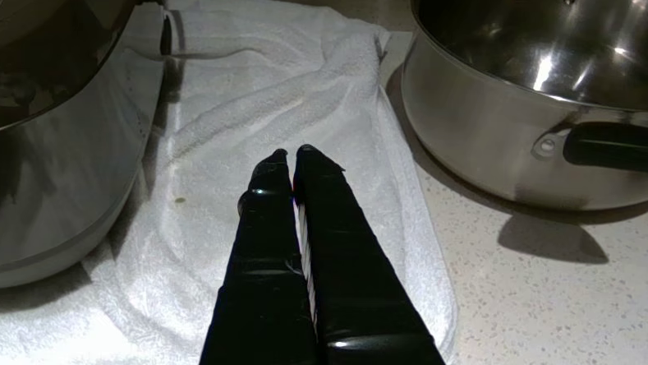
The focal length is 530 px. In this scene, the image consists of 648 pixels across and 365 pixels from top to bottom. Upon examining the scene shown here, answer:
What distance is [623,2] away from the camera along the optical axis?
1.606 ft

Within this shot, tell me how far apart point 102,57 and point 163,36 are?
0.177m

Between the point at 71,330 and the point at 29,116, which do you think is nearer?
the point at 29,116

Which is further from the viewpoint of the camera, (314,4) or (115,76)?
(314,4)

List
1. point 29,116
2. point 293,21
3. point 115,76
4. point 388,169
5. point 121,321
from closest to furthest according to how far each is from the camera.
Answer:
point 29,116 → point 115,76 → point 121,321 → point 388,169 → point 293,21

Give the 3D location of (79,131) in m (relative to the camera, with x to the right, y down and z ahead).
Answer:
(-0.128, -0.027, 0.264)

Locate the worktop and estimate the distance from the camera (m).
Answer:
(591, 353), 0.352 m

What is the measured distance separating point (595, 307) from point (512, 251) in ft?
0.203

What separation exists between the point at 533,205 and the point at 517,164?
4.6 centimetres

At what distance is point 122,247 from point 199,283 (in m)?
0.063

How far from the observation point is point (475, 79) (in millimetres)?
367

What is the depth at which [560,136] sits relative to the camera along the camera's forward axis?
362 mm

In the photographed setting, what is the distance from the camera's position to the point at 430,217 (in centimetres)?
41.5

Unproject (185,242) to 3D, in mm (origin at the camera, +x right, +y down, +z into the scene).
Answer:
(-100, 44, 372)

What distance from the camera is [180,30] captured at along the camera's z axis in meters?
0.550

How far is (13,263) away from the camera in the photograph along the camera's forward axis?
27.7 cm

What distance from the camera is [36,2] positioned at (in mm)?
231

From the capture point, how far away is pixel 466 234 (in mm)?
408

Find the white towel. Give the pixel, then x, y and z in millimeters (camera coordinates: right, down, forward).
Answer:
(262,80), at (-60, -97, 508)
